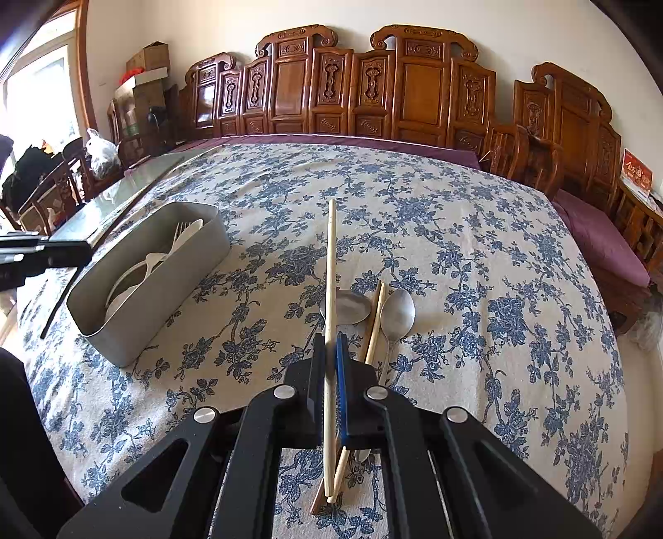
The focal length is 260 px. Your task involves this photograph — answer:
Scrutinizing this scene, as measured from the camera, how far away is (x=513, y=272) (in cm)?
25.2

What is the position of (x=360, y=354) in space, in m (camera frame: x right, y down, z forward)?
(0.024, 0.059, 0.195)

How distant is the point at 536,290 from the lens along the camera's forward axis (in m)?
0.229

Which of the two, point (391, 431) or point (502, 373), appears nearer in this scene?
point (391, 431)

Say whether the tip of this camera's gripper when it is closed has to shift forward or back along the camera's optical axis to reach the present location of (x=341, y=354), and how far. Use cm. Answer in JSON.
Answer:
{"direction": "back", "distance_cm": 2.6}

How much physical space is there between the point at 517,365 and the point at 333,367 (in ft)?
0.585

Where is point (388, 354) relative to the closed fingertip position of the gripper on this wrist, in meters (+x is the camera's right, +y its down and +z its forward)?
(0.044, 0.022, 0.062)

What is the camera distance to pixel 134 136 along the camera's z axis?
119.9 cm

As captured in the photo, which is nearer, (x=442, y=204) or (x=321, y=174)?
(x=442, y=204)

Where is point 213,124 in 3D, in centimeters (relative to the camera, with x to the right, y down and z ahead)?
(-80.5, -107.1, 138.9)

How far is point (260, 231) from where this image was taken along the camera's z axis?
0.321 metres

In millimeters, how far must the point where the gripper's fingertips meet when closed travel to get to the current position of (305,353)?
74

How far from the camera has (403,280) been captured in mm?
250

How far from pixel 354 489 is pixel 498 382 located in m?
0.139

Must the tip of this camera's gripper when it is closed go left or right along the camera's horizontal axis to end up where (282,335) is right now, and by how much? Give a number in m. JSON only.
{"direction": "left", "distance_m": 0.041}

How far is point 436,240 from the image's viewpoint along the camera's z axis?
0.298 metres

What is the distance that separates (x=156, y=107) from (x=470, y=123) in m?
2.014

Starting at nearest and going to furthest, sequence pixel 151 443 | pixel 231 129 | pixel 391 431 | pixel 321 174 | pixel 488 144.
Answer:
pixel 391 431, pixel 151 443, pixel 321 174, pixel 488 144, pixel 231 129

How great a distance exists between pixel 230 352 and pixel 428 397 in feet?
0.530

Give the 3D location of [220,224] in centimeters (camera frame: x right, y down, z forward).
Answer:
(-12.3, -6.3, 26.5)

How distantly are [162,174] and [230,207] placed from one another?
432mm

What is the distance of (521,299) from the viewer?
0.222m

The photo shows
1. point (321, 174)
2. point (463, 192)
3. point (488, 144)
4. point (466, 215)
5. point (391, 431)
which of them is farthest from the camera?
point (488, 144)

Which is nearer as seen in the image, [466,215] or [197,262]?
[197,262]

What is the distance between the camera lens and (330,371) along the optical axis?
0.108m

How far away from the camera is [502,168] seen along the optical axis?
2.030ft

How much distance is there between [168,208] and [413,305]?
332 millimetres
